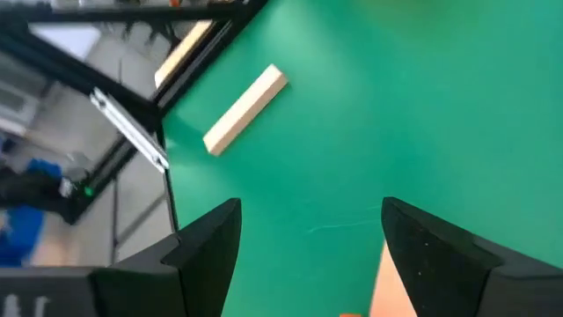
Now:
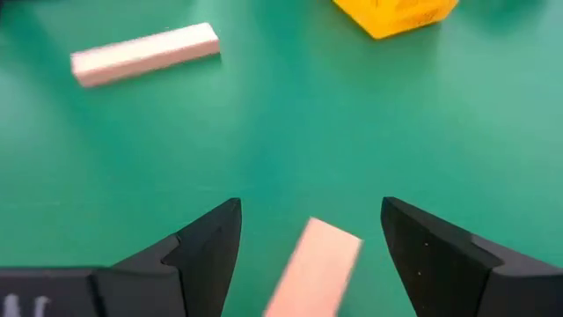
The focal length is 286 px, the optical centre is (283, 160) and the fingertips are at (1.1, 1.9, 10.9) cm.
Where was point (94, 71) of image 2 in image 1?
[218, 143]
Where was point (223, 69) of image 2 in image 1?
[295, 94]
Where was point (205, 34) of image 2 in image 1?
[272, 76]
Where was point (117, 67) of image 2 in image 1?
[228, 132]
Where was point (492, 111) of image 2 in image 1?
out of view
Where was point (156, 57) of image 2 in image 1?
[248, 112]
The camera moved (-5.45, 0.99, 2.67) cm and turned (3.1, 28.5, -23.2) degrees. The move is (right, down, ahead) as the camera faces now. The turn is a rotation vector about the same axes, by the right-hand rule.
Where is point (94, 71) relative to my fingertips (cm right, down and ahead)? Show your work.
Same point in image 1: (218, 143)
Lens distortion: small
With the camera's turn undone = (218, 143) rotated by (-3.1, -28.5, 23.2) degrees = (52, 91)
Shift in x = 52 − 94 = -42 px
Pixels from centre = 52 − 283 = -231 px
Depth = (focal length × move right − pixels from centre × move ahead) / shift = (286 × (-5.45) − (-231) × 2.67) / (-42) = (-1558.7 − (-616.77)) / (-42) = -941.93 / (-42) = 22.4 cm
Right of the camera ≈ -14.9 cm
Down from the camera ≈ -7.1 cm
Offset = (right, down, depth) − fingertips = (-14.9, -7.1, 22.4) − (1.1, 1.9, 10.9) = (-16.0, -9.0, 11.5) cm
Would closing now pinch that exact spot? no
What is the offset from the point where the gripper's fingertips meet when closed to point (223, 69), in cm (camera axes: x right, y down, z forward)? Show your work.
Same point in image 1: (295, 94)
Lens distortion: small
With the camera's turn undone = (295, 94) rotated by (-3.1, -28.5, 23.2) degrees = (174, 86)
Shift in x = 174 − 223 = -49 px
Pixels from centre = 174 − 283 = -109 px
Depth = (focal length × move right − pixels from centre × move ahead) / shift = (286 × (-5.45) − (-109) × 2.67) / (-49) = (-1558.7 − (-291.03)) / (-49) = -1267.67 / (-49) = 25.9 cm
Right of the camera = (x − centre x) × depth / focal length = (223 − 283) × 25.9 / 286 = -5.4 cm
Down from the camera = (y − centre y) × depth / focal length = (69 − 160) × 25.9 / 286 = -8.2 cm
Offset = (right, down, depth) − fingertips = (-5.4, -8.2, 25.9) − (1.1, 1.9, 10.9) = (-6.5, -10.1, 15.0) cm
Would closing now pinch that exact spot? no
